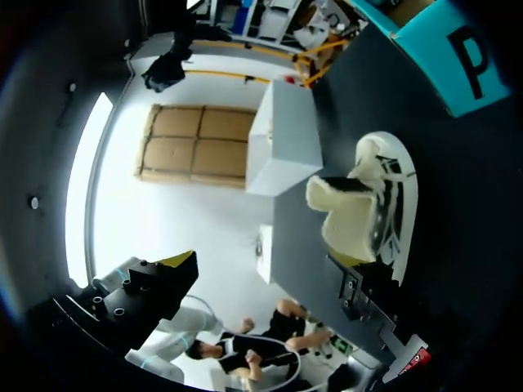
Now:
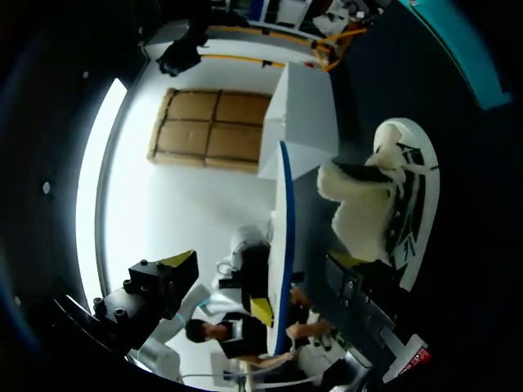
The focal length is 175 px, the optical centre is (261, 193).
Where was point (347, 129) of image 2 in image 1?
[330, 143]
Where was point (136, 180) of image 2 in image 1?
[123, 198]
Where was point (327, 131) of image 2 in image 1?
[311, 145]
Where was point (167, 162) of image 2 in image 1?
[154, 180]
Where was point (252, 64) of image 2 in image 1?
[235, 80]
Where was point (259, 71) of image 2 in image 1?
[241, 86]
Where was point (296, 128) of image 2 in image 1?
[281, 144]
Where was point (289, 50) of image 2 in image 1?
[271, 64]
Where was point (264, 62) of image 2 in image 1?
[246, 77]
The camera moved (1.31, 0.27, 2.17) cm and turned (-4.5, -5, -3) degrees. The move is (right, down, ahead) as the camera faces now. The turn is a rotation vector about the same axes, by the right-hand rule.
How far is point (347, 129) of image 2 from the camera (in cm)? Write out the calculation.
Same point in image 1: (330, 143)
Lens distortion: too large to triangulate
Estimated depth ≈ 34.6 cm
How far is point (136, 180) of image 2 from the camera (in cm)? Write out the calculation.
Same point in image 1: (123, 198)
Lens distortion: too large to triangulate
Estimated depth ≈ 139.0 cm
